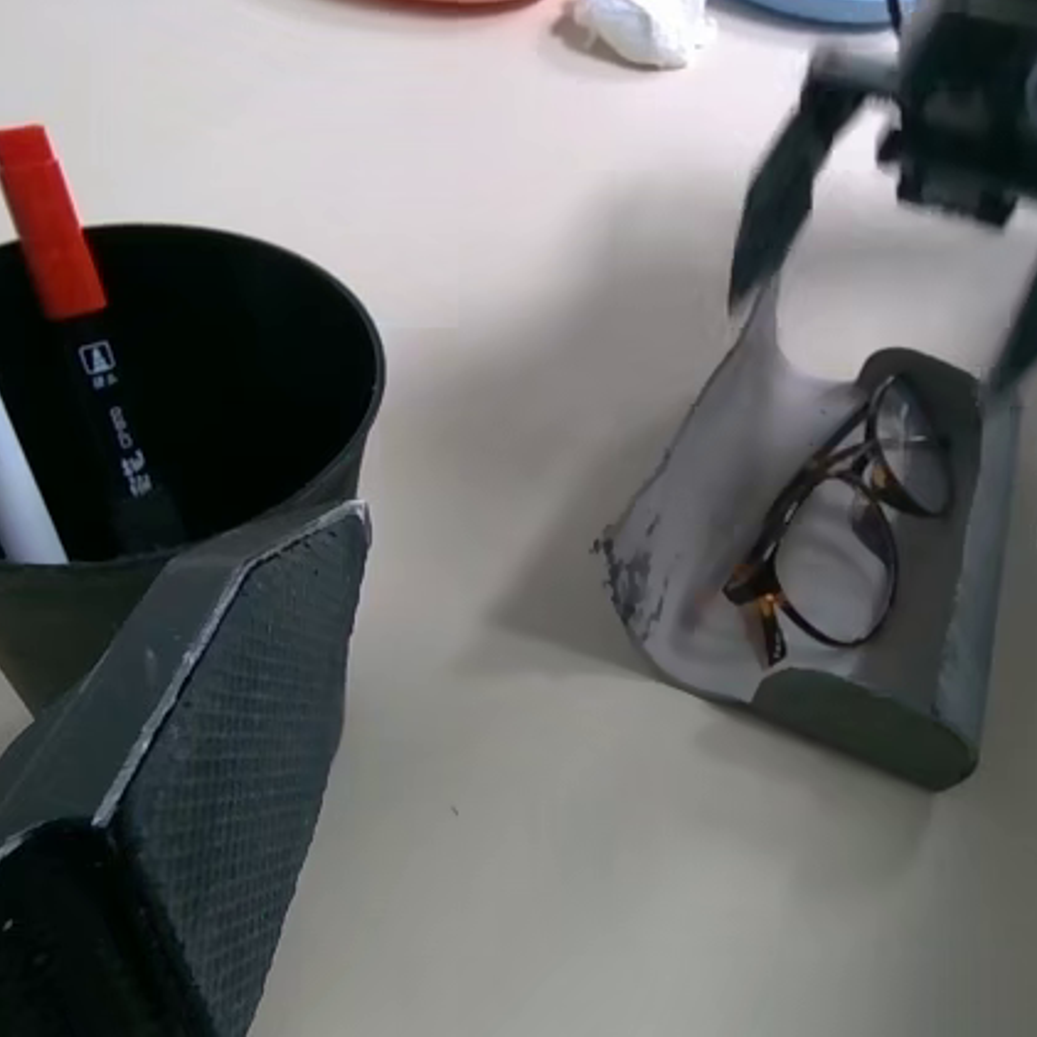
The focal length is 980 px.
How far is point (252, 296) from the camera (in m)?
0.192
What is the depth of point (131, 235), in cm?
18.4
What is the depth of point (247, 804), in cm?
7.2
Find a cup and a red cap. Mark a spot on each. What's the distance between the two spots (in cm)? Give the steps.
Cup: at (240, 304), depth ~ 19.3 cm
Red cap: at (33, 181), depth ~ 16.4 cm
Difference in the image plane ~ 3.0 cm
Depth difference = 19.3 - 16.4 = 2.9 cm
Total distance = sqrt(difference in the image plane**2 + depth difference**2) = sqrt(3.0**2 + 2.9**2) = 4.2 cm
